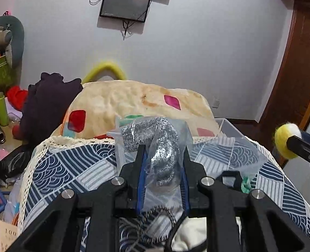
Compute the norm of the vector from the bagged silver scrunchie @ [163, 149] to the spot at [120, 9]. 1.39 metres.
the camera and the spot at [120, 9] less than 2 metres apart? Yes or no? Yes.
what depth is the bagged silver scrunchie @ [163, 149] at 0.12 metres.
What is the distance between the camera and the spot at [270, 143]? 1.82 metres.
